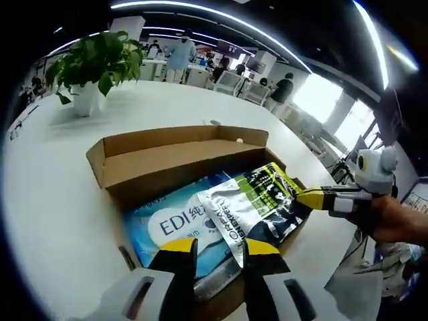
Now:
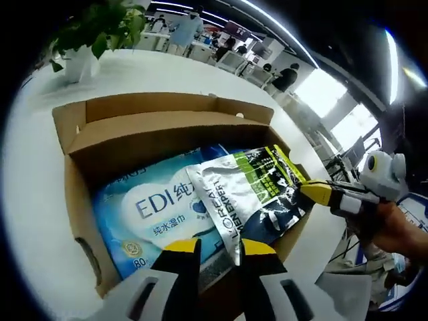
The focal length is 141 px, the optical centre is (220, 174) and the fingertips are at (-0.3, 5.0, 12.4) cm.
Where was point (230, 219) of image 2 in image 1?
[235, 232]
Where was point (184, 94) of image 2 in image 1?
[188, 127]
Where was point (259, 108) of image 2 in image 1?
[255, 132]
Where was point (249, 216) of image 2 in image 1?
[251, 227]
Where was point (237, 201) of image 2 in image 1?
[240, 217]
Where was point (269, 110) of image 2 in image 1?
[264, 133]
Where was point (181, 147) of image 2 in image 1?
[192, 176]
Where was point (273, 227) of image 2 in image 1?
[272, 235]
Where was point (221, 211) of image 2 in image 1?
[227, 226]
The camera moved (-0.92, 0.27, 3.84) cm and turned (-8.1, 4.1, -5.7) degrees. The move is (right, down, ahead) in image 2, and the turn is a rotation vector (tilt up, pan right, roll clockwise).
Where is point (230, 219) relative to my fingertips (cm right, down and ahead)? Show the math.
Same point in image 1: (235, 232)
Lens distortion: small
Without the rotation = (235, 232) rotated by (8.1, -4.1, 5.7) degrees = (220, 210)
Disparity in x = 220 - 230 = -10 px
Pixels from centre = 220 - 220 = 0 px
Depth = (focal length * move right - pixels from centre * move ahead) / disparity = (141 * (-0.92) - 0 * 3.84) / (-10) = (-129.72 - 0) / (-10) = -129.72 / (-10) = 13.0 cm
Right of the camera ~ 1.0 cm
Down from the camera ~ 4.4 cm
Offset = (right, down, depth) - fingertips = (1.0, 4.4, 13.0) - (-0.3, 5.0, 12.4) = (1.3, -0.6, 0.6) cm
Between the fingers? maybe
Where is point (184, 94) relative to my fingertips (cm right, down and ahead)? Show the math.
Same point in image 1: (188, 127)
Lens distortion: too large to triangulate
Depth by eye ~ 24.9 cm
Right of the camera ~ -7.2 cm
Down from the camera ~ -16.3 cm
Offset = (right, down, depth) - fingertips = (-7.2, -16.3, 24.9) - (-0.3, 5.0, 12.4) = (-6.9, -21.3, 12.5) cm
Between the fingers? no
